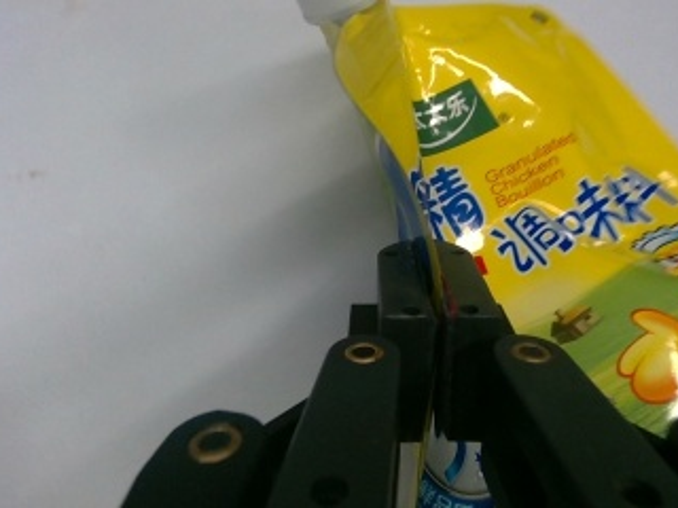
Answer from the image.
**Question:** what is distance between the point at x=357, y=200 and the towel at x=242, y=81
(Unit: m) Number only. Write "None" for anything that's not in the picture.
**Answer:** None

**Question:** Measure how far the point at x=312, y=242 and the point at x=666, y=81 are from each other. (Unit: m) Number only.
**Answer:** 0.133

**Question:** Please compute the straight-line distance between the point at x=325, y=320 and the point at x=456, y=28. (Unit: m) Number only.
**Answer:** 0.092

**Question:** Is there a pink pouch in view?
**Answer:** no

